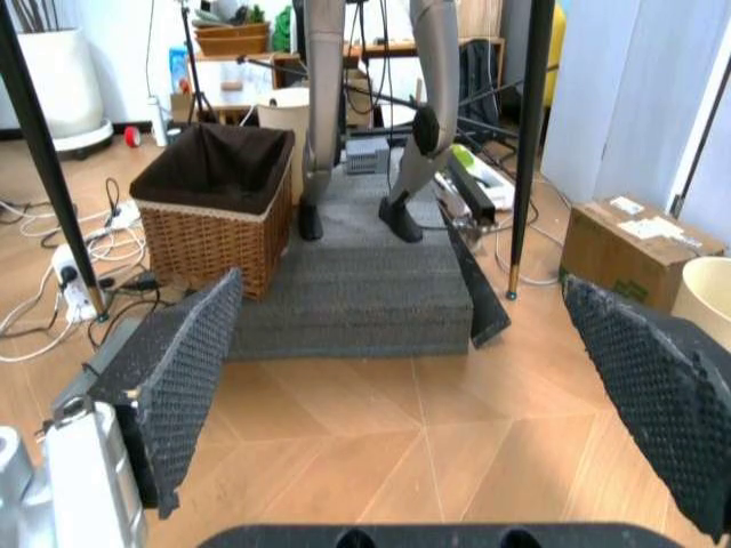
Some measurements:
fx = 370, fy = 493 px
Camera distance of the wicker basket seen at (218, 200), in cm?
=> ~86.6cm
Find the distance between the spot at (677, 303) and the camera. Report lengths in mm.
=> ~751mm
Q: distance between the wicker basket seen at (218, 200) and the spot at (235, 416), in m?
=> ~0.381m
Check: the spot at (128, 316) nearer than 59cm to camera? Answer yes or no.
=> No
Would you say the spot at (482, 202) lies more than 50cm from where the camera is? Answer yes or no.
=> Yes
